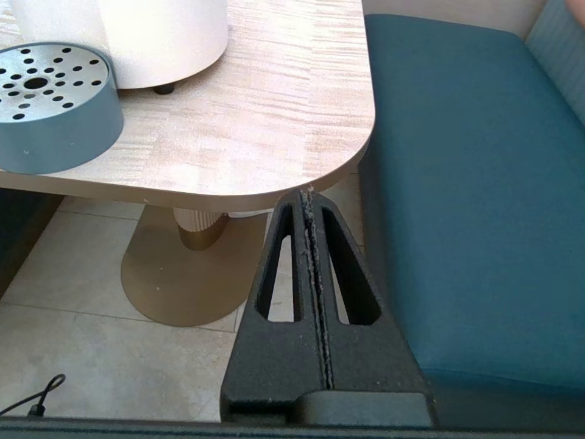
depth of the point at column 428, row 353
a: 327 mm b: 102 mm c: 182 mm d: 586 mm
d
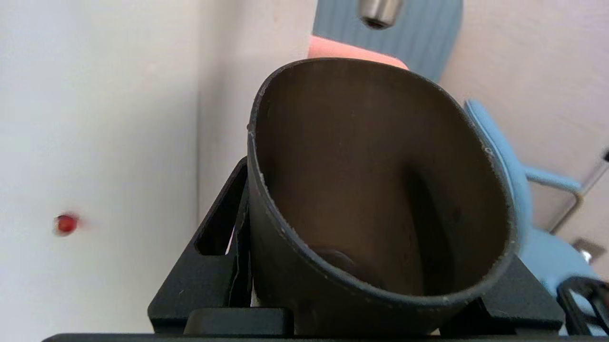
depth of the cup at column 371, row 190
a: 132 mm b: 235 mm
a
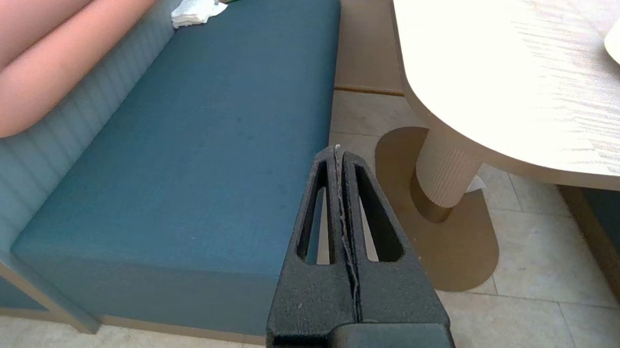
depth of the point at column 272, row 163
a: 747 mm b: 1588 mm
a
